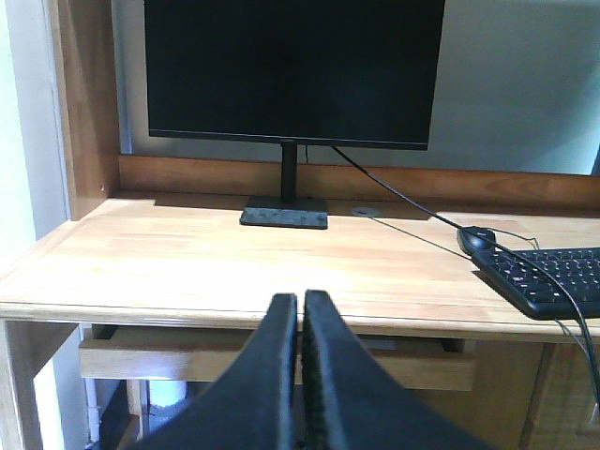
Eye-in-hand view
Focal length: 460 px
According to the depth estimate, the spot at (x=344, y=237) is 33.5 in from the camera.
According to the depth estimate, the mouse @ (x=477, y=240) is 32.1 in from the camera.
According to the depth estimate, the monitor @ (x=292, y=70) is 33.6 in from the camera.
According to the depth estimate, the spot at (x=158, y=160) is 41.1 in from the camera.
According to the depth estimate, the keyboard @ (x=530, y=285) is 26.1 in from the camera.
